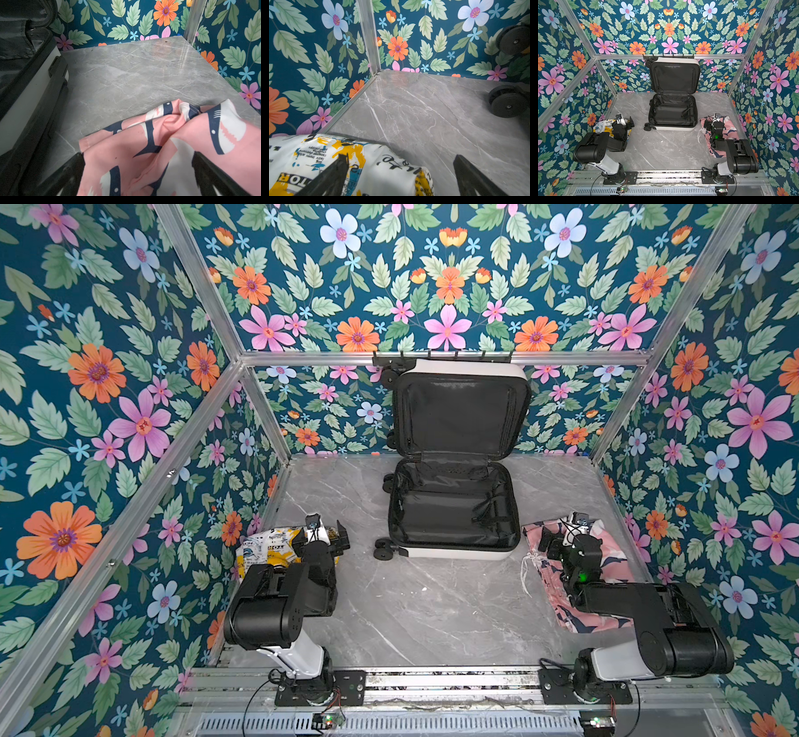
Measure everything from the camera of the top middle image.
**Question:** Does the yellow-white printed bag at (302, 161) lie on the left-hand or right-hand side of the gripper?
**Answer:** left

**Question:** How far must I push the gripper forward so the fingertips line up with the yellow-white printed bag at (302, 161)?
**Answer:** 4 cm

